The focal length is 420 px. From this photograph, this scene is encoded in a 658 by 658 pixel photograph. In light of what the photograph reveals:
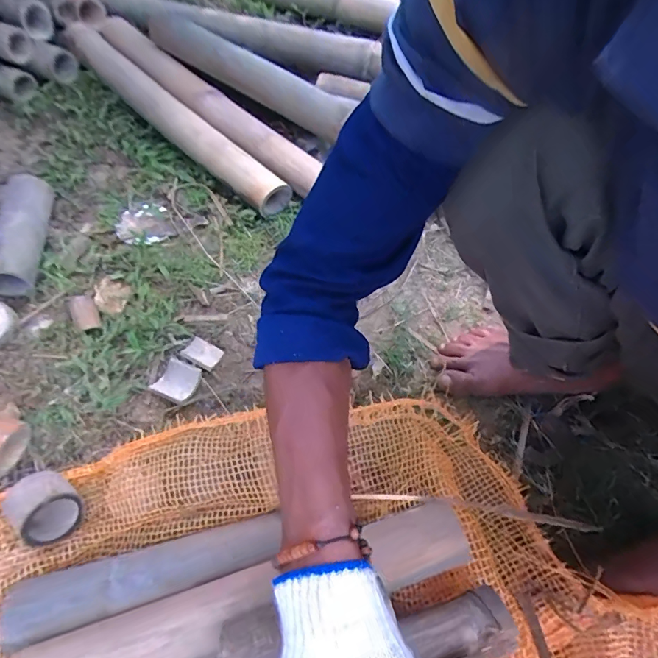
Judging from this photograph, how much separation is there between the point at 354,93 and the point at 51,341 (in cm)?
69.6

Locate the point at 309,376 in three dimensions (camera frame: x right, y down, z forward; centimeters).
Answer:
(-1.4, 3.3, 29.4)

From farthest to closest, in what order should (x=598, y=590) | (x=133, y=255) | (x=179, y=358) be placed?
(x=133, y=255) > (x=179, y=358) > (x=598, y=590)

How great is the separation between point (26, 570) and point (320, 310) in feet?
1.329

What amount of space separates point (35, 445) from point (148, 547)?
211mm

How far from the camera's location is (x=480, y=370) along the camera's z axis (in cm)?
55.1

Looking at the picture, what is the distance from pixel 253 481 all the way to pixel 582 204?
14.91 inches

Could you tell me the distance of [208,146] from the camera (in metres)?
0.741

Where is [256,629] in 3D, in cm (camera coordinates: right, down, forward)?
(-5.4, 22.4, 31.3)

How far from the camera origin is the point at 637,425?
52.6 centimetres

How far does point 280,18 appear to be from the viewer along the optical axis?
942mm

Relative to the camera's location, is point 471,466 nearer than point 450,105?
No

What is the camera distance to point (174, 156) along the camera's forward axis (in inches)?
30.41

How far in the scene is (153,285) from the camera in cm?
63.2

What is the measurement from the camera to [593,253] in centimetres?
25.2

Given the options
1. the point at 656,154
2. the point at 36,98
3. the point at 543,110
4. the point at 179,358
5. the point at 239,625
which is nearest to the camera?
the point at 656,154

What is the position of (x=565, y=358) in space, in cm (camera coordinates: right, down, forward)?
(22.3, 2.8, 39.5)

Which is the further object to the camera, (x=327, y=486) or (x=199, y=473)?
(x=199, y=473)

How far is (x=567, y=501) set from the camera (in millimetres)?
490

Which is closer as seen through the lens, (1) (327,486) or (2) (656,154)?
(2) (656,154)

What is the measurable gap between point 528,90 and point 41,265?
26.54 inches

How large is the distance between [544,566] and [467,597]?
0.104 metres

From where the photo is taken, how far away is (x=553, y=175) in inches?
8.62
